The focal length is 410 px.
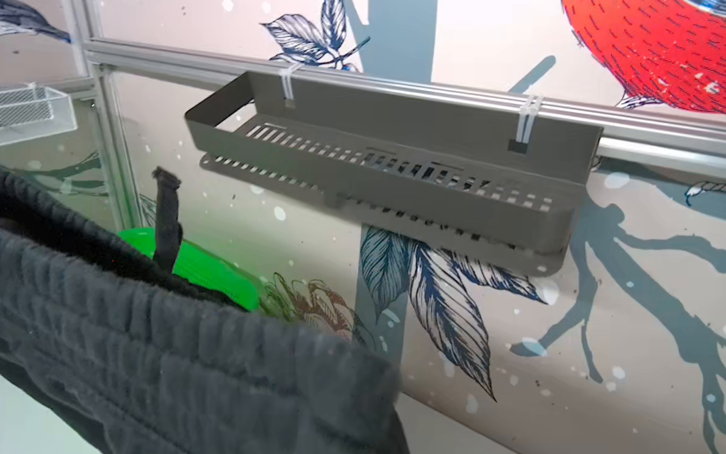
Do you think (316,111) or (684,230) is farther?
(316,111)

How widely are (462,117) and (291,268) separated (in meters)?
0.393

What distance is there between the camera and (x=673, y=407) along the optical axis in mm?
465

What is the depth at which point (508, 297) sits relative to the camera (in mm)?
519

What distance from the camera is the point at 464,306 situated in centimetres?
55.4

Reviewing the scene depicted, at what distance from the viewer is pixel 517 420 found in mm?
570

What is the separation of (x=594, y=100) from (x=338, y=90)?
0.835 feet

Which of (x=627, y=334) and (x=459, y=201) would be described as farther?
(x=627, y=334)

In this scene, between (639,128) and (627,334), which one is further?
(627,334)

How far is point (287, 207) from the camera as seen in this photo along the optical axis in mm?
650

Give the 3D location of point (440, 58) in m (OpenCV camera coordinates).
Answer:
(0.083, -0.173, 0.458)

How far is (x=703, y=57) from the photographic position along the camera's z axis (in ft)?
1.162

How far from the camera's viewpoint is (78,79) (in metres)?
0.692

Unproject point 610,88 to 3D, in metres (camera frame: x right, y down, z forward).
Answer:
(0.224, -0.118, 0.393)

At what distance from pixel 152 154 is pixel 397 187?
61.7 cm

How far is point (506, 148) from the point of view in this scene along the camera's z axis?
405 millimetres

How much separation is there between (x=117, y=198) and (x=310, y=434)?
0.910m
